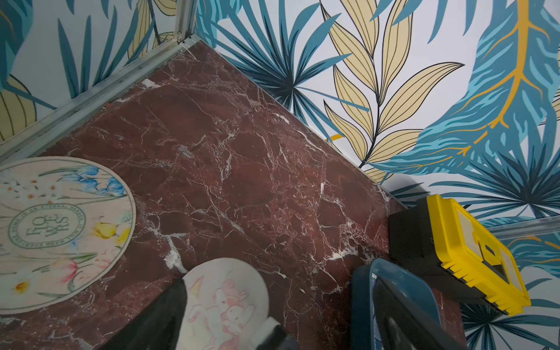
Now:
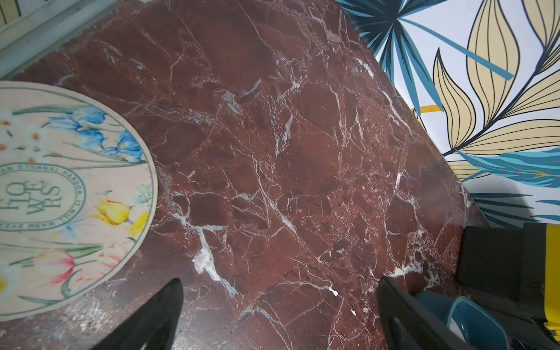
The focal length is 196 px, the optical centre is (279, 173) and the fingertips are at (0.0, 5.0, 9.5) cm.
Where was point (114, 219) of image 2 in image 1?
[105, 235]
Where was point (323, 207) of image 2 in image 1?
[263, 213]
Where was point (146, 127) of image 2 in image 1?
[126, 173]
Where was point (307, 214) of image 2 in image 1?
[251, 218]
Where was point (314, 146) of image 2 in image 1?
[250, 172]
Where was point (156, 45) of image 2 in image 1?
[131, 124]
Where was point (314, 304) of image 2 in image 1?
[267, 286]
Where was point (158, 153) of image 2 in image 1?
[135, 189]
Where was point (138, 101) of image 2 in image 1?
[120, 158]
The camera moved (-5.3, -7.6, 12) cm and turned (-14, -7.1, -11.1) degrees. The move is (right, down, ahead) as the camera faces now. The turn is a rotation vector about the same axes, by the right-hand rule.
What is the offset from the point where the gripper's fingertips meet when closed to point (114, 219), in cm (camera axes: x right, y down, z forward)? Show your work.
Same point in image 1: (105, 235)
Lens distortion: small
Without the rotation = (105, 235) rotated by (14, 7.1, 11.1) degrees = (145, 154)
Shift in y = 154 - 219 = -65 px
Pixels from centre = 154 - 173 = -19 px
Depth = (focal length * move down - pixels from centre * move ahead) / shift = (196 * (-7.6) - (-19) * 12) / (-65) = (-1489.6 - (-228)) / (-65) = -1261.6 / (-65) = 19.4 cm
Right of the camera: about -16.3 cm
Down from the camera: about 4.3 cm
From the fingertips = (right, down, depth) - fingertips = (-16.3, 4.3, 19.4) - (0.0, 5.0, 9.5) = (-16.3, -0.7, 9.9) cm
Is that point where the fingertips would close? no
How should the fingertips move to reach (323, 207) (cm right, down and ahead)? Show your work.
Same point in image 1: (263, 213)
Lens distortion: small
Without the rotation = (263, 213) rotated by (14, 7.1, 11.1) degrees = (285, 163)
Shift in y = 163 - 207 = -44 px
Pixels from centre = 163 - 173 = -10 px
Depth = (focal length * move down - pixels from centre * move ahead) / shift = (196 * (-7.6) - (-10) * 12) / (-44) = (-1489.6 - (-120)) / (-44) = -1369.6 / (-44) = 31.1 cm
Right of the camera: about 6.9 cm
Down from the camera: about 5.0 cm
From the fingertips = (right, down, depth) - fingertips = (6.9, 5.0, 31.1) - (0.0, 5.0, 9.5) = (6.9, 0.0, 21.6) cm
Is that point where the fingertips would close? no
